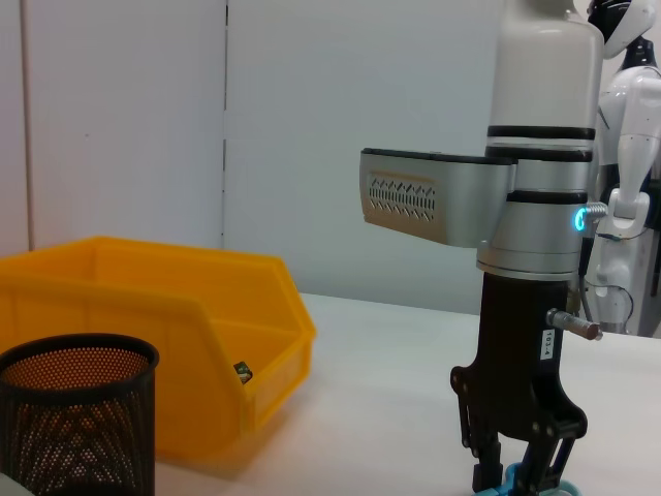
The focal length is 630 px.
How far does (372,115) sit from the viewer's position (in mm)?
852

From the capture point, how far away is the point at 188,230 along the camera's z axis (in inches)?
32.17

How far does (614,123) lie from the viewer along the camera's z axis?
1.856 meters

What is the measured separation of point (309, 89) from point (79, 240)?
15.96 inches

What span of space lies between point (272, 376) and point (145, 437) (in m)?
0.126

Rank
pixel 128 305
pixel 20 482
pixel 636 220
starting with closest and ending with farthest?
pixel 20 482
pixel 128 305
pixel 636 220

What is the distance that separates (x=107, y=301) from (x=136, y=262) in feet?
0.450

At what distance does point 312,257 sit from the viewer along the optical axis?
90.6 cm

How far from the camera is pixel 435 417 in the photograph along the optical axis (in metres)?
0.520

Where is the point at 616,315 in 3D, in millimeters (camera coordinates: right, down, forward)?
(808, 178, 1753)

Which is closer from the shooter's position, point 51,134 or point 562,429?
point 562,429

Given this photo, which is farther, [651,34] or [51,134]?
[651,34]

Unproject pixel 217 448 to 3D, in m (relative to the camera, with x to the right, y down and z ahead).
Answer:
(-0.071, 0.132, 0.423)

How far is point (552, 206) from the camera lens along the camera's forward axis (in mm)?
330

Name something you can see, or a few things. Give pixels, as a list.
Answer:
- yellow bin [156,342]

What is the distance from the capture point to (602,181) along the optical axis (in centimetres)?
202.6

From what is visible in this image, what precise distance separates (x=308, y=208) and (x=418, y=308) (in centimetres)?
21.3

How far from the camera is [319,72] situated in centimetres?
85.7
